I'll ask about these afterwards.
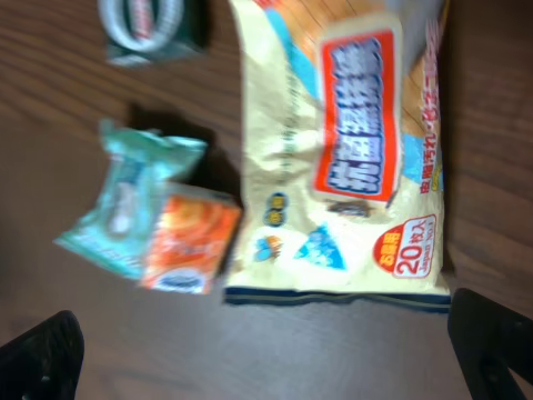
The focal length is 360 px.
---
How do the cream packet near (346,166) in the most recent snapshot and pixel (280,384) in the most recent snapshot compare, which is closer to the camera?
It's the cream packet near (346,166) in the most recent snapshot.
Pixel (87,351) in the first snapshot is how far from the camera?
Around 33.5 cm.
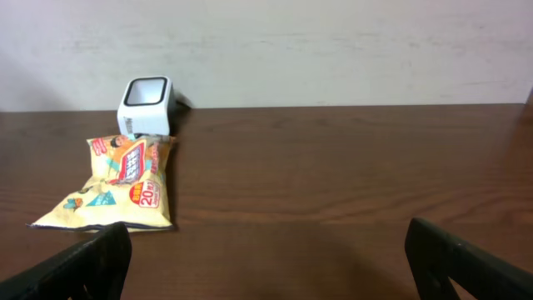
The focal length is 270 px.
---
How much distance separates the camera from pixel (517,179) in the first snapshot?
20.9 cm.
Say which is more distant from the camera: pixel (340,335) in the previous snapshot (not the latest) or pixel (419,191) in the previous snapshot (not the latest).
Pixel (340,335) in the previous snapshot (not the latest) is farther.
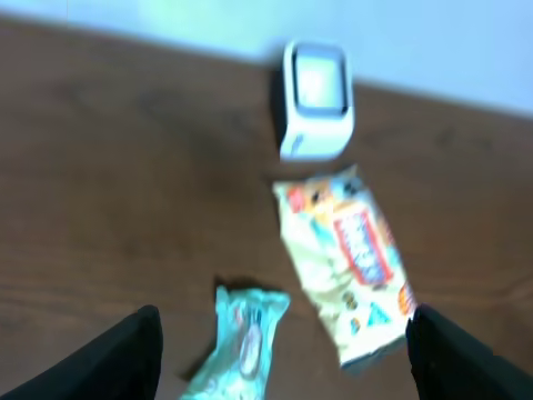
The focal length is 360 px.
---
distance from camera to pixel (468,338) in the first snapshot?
Roughly 8.6 cm.
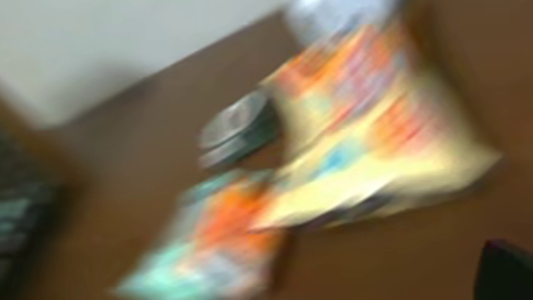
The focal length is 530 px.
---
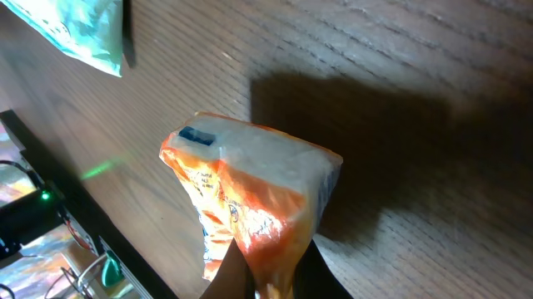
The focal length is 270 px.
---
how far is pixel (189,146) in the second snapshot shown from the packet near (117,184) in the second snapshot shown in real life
Estimated: 17.0 cm.
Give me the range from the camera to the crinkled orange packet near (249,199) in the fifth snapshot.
Looks like 6.6 cm.
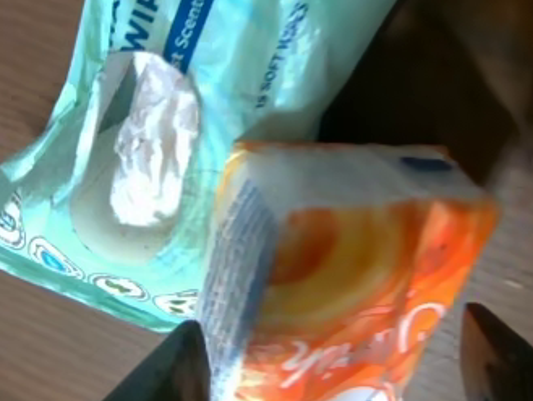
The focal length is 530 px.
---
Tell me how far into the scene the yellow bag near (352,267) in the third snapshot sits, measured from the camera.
Roughly 39.7 cm.
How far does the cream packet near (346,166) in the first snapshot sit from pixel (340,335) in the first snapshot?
Best guess: 13.2 cm.
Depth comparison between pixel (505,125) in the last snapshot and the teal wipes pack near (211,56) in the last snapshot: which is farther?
That's pixel (505,125) in the last snapshot.
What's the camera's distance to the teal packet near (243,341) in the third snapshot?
Close to 32.8 cm.
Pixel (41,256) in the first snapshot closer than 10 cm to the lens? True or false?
False.
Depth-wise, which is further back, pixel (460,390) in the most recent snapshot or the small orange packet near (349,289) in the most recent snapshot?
Pixel (460,390) in the most recent snapshot.
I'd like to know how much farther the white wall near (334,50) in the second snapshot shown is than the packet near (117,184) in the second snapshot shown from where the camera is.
My estimate is 23.5 cm.
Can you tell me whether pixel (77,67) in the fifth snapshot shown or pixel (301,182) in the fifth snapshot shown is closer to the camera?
That would be pixel (301,182) in the fifth snapshot shown.
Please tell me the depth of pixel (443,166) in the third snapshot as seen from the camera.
Close to 55.2 cm.
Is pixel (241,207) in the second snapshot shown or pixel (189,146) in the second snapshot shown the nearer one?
Looks like pixel (241,207) in the second snapshot shown.
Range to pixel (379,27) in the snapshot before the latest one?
Maybe 6.5 cm.
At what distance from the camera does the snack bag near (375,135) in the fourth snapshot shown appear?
31.8 cm or so.
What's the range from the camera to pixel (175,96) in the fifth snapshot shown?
13.3 cm from the camera.
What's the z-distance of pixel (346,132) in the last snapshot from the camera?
Looks like 12.4 cm.
